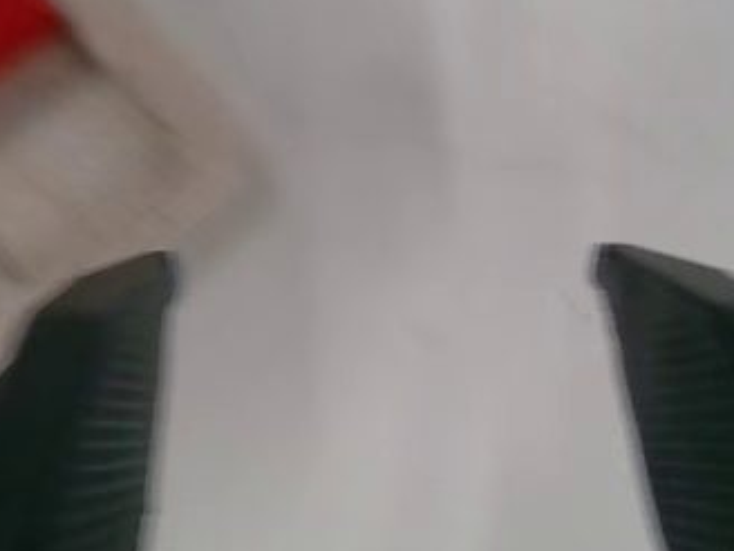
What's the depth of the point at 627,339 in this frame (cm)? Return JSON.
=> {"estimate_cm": 9.7}
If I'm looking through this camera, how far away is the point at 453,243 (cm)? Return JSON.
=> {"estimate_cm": 15.9}
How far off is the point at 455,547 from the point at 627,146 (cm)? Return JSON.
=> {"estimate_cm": 7.9}
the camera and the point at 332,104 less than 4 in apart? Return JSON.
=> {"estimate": false}
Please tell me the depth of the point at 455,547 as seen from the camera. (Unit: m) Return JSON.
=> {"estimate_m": 0.147}
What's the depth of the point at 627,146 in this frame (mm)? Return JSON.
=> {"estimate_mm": 167}
